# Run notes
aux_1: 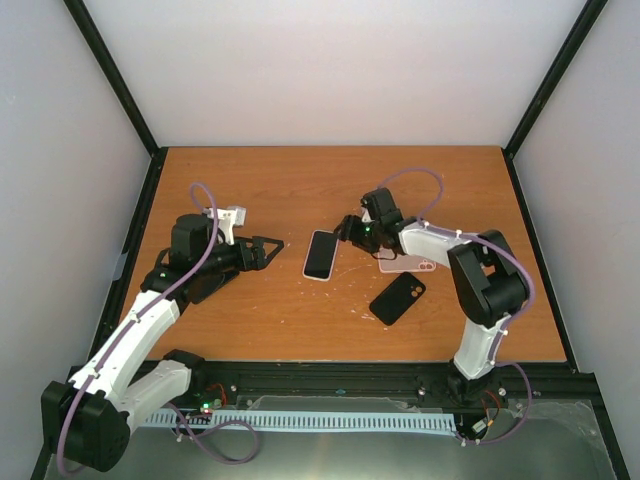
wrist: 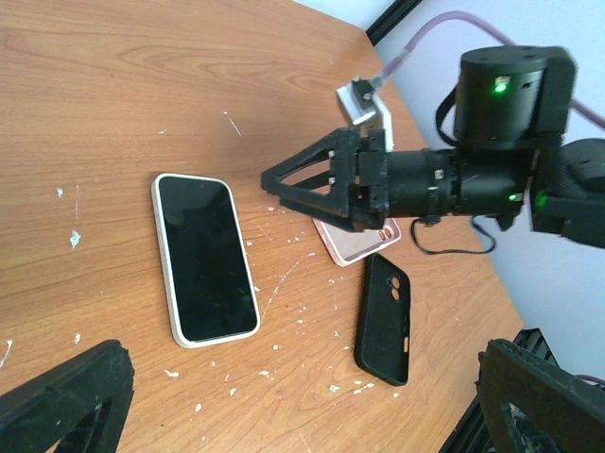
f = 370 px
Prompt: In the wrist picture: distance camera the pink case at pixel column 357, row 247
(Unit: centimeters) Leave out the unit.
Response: 47

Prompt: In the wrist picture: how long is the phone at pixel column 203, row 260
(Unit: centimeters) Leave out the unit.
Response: 15

